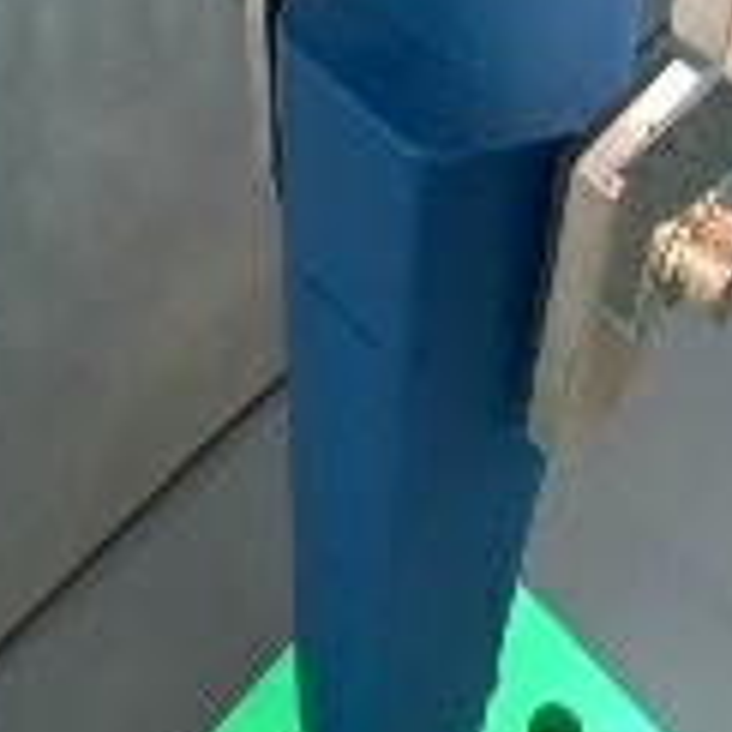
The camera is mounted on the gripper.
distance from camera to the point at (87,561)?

approximately 445 mm

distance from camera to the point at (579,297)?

approximately 126 mm

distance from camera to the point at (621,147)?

approximately 116 mm

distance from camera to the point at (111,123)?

approximately 431 mm

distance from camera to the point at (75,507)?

approximately 434 mm

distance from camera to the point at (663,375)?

approximately 492 mm

